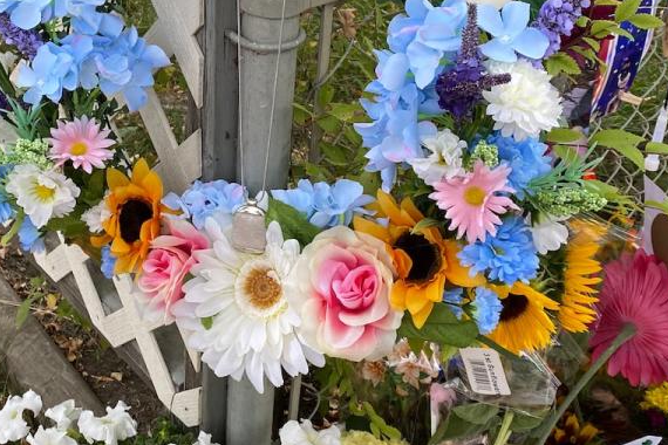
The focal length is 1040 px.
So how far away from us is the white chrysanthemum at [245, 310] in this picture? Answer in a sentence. The distance between the lens and the white chrysanthemum at [245, 310] is 72.1 cm.
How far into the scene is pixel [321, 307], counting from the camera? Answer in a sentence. Relative to the camera, pixel [321, 307] sits at a depth of 70.1 cm.
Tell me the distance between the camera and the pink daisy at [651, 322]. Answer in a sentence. From the lens, the pink daisy at [651, 322] is about 82.4 cm away.
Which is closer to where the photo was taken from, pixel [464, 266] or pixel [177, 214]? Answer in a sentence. Of pixel [464, 266] and pixel [177, 214], the one in front from the camera's view is pixel [464, 266].
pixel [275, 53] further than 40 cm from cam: Yes
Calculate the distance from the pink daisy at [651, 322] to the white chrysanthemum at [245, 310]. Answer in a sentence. The real-world distance between the pink daisy at [651, 322] and the white chrysanthemum at [245, 310] is approximately 34.3 cm.
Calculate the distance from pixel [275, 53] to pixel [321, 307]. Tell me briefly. The distance separating pixel [275, 53] and pixel [321, 307] is roughly 19.1 cm.
